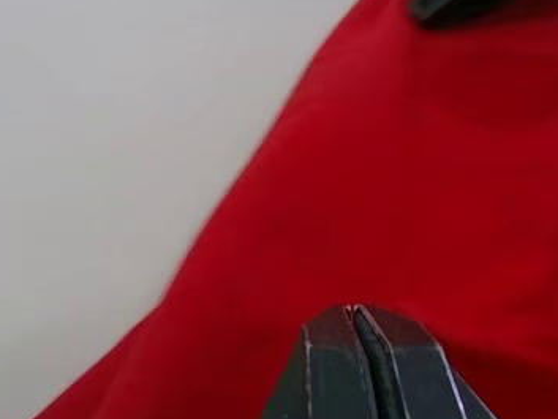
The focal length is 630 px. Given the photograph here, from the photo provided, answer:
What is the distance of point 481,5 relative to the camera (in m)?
0.206

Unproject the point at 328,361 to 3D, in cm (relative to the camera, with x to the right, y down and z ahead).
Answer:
(0.6, 1.7, 7.0)

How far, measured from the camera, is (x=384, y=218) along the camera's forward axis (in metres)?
0.148

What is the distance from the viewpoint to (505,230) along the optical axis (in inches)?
5.76

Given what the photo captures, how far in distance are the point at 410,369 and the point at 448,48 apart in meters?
0.148

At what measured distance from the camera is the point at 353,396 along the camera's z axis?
66mm

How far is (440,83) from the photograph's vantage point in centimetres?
18.6

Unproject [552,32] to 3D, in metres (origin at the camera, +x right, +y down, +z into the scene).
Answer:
(0.086, -0.056, 0.200)

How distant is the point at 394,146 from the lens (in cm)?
16.8

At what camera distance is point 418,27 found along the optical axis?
0.204 metres

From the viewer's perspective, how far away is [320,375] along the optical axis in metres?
0.068

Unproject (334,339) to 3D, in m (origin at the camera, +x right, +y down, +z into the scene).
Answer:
(0.007, 0.016, 0.075)

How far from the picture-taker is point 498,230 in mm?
146
